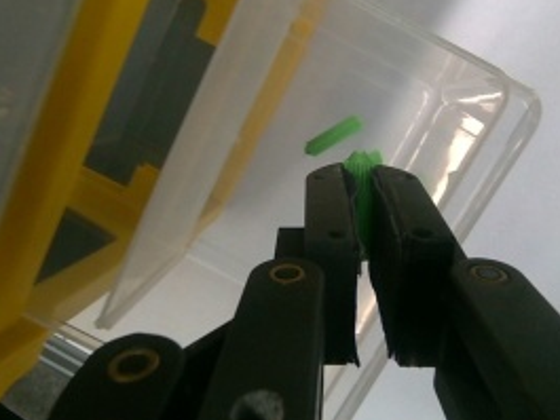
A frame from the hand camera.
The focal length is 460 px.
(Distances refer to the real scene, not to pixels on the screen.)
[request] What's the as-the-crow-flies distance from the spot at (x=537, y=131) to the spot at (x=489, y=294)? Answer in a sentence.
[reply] That's roughly 267 millimetres.
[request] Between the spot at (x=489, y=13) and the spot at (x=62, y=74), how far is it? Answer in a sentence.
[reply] I'd say 267 millimetres.
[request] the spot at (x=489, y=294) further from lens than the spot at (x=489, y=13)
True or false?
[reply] False.
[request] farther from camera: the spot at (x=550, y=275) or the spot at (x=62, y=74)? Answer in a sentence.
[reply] That would be the spot at (x=550, y=275).
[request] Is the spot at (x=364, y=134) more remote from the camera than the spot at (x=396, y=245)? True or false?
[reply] True.
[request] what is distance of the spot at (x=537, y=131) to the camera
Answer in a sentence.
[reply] The camera is 287 millimetres from the spot at (x=537, y=131).
